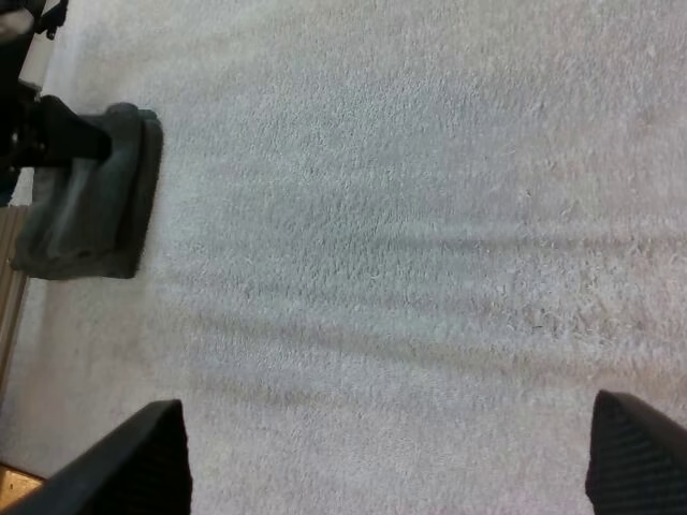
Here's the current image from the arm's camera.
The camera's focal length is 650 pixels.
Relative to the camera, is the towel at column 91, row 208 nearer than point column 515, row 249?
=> No.
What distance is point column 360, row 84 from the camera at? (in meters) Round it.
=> 0.47 m.
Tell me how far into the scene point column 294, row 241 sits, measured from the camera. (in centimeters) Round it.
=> 47 cm.
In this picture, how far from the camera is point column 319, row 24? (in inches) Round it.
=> 20 in.
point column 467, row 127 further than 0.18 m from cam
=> Yes.
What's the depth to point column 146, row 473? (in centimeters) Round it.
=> 9 cm.
